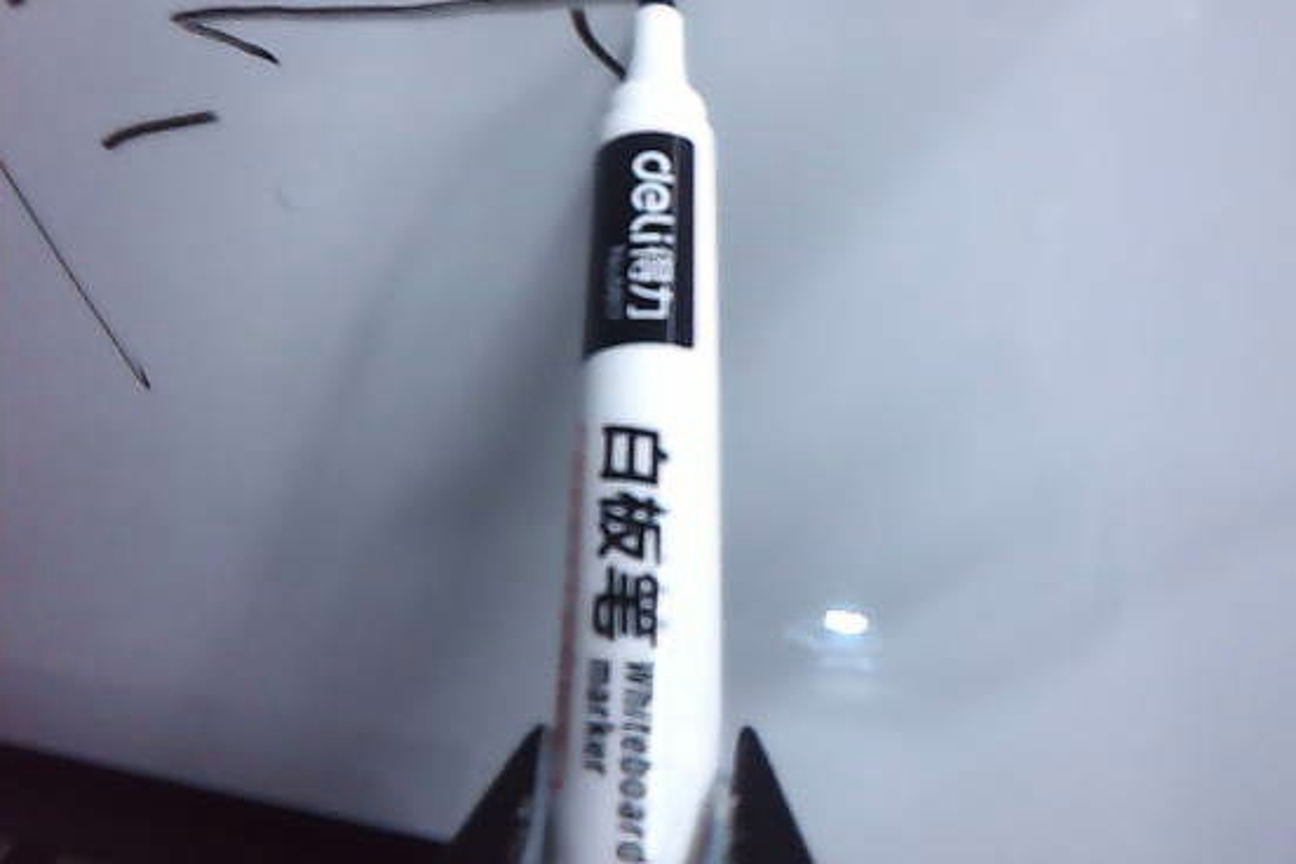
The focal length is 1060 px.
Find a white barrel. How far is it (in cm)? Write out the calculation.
Position in the image: (644, 386)
Edge pixels: (582, 449), (722, 461)
Size in pixels = sqrt((722 - 582)^2 + (461 - 449)^2) = 141 px
Real size ≈ 1.4 cm
Depth = focal length * real size / size in pixels = 1060 * 1.4 / 141 = 10.5 cm
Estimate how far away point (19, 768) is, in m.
0.465
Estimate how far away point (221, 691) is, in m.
0.359
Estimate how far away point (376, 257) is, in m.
0.194
